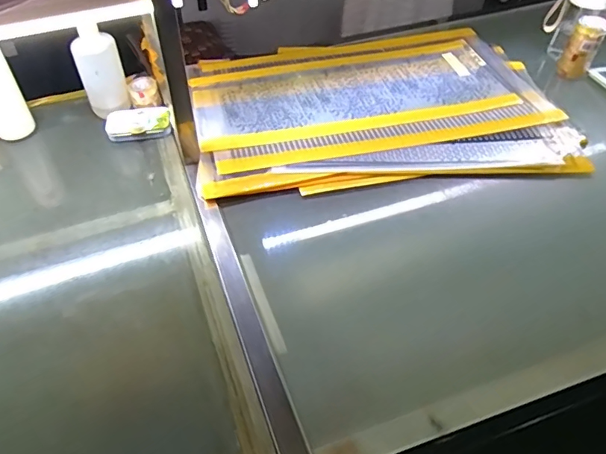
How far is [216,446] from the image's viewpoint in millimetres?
494

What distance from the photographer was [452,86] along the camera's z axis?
0.899 meters

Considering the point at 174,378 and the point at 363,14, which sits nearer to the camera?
the point at 174,378

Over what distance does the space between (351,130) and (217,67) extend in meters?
0.312

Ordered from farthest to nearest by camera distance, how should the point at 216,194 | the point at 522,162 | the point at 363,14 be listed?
1. the point at 363,14
2. the point at 522,162
3. the point at 216,194

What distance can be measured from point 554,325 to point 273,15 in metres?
1.494

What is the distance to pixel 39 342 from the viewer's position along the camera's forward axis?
0.567 m

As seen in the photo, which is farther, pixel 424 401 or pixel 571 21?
pixel 571 21

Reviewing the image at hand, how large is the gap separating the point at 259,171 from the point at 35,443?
0.456 meters

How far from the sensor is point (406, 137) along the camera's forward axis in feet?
2.655

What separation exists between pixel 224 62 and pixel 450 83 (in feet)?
1.431

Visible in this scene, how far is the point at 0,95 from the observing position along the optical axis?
66.9 centimetres

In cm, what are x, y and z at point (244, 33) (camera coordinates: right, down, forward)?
(-22.5, -73.9, 175.9)

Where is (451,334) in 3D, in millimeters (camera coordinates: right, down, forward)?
(183, 132, 623)

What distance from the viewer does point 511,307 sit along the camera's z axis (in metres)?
0.646

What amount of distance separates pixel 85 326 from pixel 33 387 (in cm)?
8.9

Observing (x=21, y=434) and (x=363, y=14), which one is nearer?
(x=21, y=434)

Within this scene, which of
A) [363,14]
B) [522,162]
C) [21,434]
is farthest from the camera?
[363,14]

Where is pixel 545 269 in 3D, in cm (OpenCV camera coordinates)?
(32.6, 5.6, 68.5)

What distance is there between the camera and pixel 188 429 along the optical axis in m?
0.504

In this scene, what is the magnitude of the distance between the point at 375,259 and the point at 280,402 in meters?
0.303

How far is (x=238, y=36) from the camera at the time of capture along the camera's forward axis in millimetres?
1761

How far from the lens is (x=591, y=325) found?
2.038 ft
